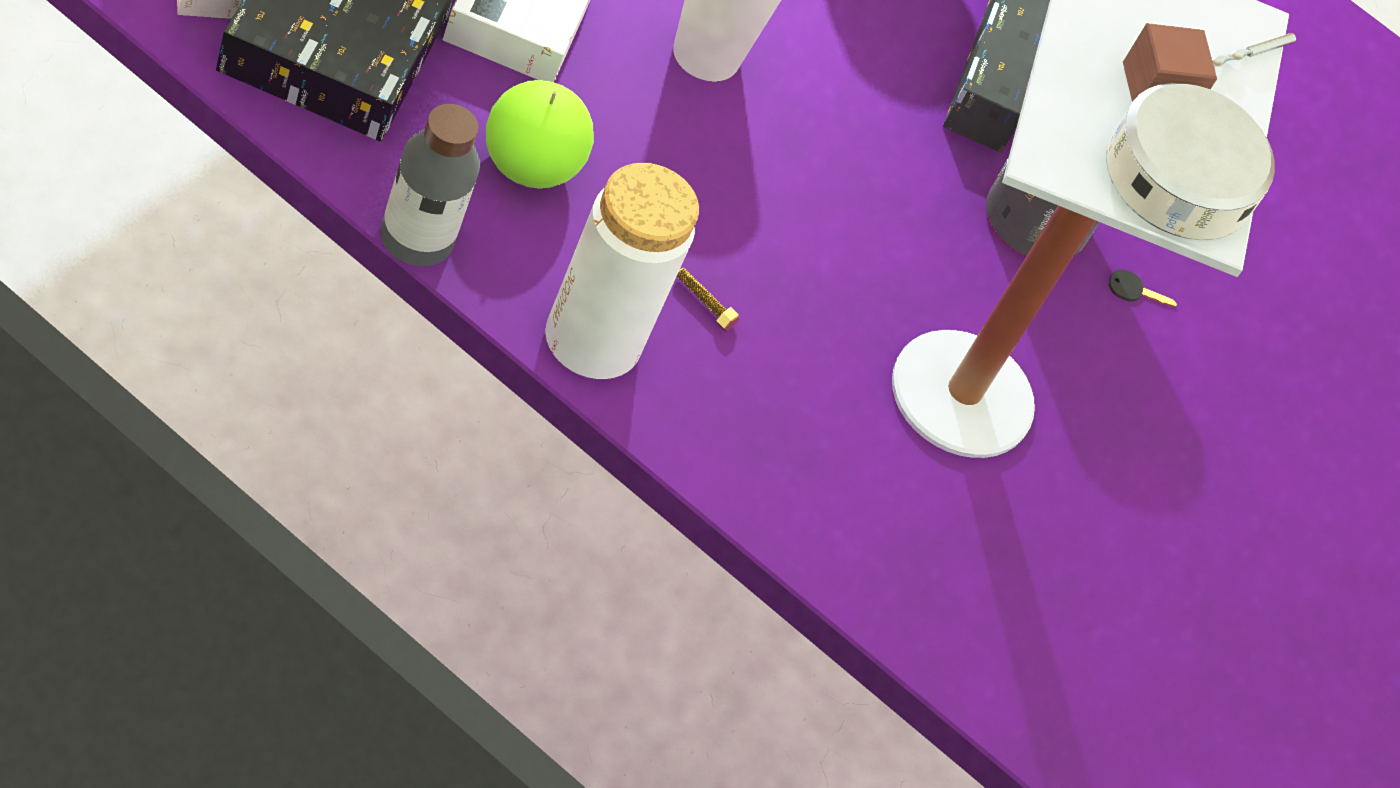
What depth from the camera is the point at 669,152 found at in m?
1.808

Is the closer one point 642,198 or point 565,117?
point 642,198

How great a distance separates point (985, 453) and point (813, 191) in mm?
220

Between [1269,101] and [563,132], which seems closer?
[1269,101]

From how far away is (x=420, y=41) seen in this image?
175.0 centimetres

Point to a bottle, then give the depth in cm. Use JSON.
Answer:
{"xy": [432, 188], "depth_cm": 163.9}

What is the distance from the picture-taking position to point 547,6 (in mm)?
1806

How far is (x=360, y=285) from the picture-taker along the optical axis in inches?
100.89

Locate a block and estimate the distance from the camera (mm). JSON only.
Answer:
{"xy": [1168, 59], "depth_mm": 1484}

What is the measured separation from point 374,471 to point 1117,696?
963mm

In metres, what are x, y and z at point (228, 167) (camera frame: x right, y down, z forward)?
(-0.444, -0.213, 2.597)

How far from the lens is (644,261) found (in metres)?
1.586

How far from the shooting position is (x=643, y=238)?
157.3cm

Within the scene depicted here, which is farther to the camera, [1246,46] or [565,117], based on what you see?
[565,117]

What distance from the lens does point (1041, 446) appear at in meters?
1.757

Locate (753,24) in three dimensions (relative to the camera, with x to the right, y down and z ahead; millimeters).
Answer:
(35, -241, 1802)

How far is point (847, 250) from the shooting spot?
1804mm

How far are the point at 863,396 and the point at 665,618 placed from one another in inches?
29.57

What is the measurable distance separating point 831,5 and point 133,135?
0.909m
